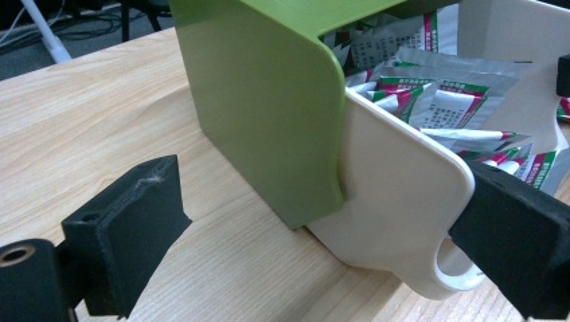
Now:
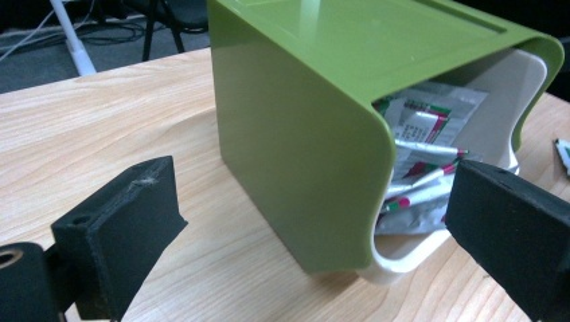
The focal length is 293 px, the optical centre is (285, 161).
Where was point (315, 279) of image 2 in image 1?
[301, 235]
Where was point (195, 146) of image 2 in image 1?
[175, 122]
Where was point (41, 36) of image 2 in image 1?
[15, 37]
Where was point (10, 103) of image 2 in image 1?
out of view
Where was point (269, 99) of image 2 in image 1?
[230, 56]
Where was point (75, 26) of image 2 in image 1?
[50, 22]
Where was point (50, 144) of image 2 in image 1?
[28, 133]
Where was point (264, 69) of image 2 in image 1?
[220, 23]
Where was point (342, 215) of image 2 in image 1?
[310, 160]
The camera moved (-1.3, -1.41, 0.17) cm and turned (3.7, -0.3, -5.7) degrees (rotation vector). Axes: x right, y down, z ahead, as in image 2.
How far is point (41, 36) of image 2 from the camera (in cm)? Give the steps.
Match in image 1: (15, 37)
Lens distortion: small
Corrected for the turn = (15, 37) rotated by (-3.7, 0.3, 5.7) degrees = (37, 34)
Disparity in x = 37 − 41 = -4 px, too small to triangulate
Estimated depth ≈ 145.5 cm
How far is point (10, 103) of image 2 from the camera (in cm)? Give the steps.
Match in image 1: out of view, so can't triangulate
Estimated depth ≈ 26.9 cm
